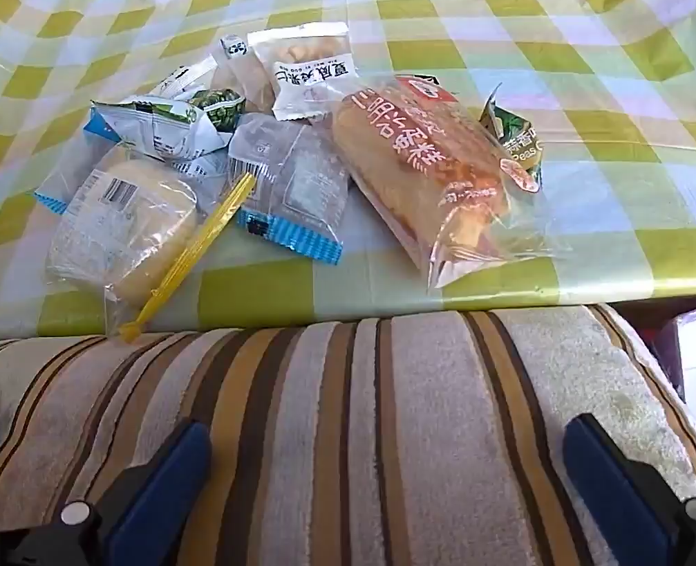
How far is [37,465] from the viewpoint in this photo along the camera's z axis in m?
0.105

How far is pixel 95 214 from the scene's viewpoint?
174mm

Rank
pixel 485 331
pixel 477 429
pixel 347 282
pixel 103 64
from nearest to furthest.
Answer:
pixel 477 429
pixel 485 331
pixel 347 282
pixel 103 64

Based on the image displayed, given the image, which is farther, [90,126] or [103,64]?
[103,64]

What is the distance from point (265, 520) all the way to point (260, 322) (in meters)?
0.114

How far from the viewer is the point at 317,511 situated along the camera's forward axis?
0.089 metres

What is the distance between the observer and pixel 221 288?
0.662 ft

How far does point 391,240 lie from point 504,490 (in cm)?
13.6

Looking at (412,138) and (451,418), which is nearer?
(451,418)

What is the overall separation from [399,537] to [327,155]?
0.172m

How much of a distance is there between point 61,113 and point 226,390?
40.8 cm

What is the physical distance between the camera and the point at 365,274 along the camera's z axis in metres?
0.197

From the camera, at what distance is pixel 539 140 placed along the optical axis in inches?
9.44

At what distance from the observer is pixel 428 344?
14.3 cm

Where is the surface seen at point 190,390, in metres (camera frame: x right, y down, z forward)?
(-0.053, 0.035, 0.131)

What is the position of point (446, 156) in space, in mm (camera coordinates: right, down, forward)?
(37, -49, 155)

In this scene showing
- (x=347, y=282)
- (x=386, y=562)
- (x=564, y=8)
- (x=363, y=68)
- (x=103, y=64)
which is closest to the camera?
(x=386, y=562)

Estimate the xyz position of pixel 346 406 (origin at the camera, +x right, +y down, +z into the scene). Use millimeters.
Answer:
(-1, 35, 118)

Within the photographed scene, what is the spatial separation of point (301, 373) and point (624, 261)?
0.555ft

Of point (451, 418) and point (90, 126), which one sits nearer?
point (451, 418)

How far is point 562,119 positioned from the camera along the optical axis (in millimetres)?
250

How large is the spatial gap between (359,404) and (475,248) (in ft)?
0.242

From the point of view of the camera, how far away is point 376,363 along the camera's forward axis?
5.29 inches
